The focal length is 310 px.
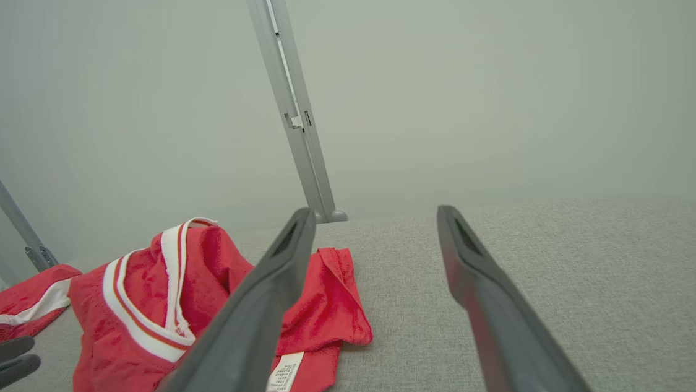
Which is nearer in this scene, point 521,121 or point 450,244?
point 450,244

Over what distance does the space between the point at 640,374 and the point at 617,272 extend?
0.358 feet

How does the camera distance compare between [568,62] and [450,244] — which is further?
[568,62]

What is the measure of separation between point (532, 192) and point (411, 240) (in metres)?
0.472

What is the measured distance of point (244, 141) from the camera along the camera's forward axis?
76.7 centimetres

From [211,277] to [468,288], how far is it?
0.241m

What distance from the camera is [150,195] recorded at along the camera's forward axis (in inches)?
34.99

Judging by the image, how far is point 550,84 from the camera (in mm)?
592

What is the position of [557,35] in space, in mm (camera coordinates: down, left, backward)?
(-312, -406, -554)

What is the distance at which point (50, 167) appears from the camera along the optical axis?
90.4cm

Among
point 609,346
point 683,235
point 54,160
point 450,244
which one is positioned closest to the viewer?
point 450,244

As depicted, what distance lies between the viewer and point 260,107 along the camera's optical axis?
72.4cm

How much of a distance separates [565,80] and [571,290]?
51.4 centimetres

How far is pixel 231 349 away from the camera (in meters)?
0.062

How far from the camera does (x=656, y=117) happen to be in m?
0.578

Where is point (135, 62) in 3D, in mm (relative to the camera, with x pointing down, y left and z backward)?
(-317, 502, -726)

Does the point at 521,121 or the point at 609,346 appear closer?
the point at 609,346

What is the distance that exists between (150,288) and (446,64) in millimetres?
617

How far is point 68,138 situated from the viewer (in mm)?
851

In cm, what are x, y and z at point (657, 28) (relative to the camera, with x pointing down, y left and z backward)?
(-31.9, -58.8, -51.6)

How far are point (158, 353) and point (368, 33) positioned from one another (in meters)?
0.620

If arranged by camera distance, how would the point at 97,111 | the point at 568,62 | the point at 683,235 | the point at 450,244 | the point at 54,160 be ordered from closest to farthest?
1. the point at 450,244
2. the point at 683,235
3. the point at 568,62
4. the point at 97,111
5. the point at 54,160

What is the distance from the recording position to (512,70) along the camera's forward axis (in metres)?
0.594
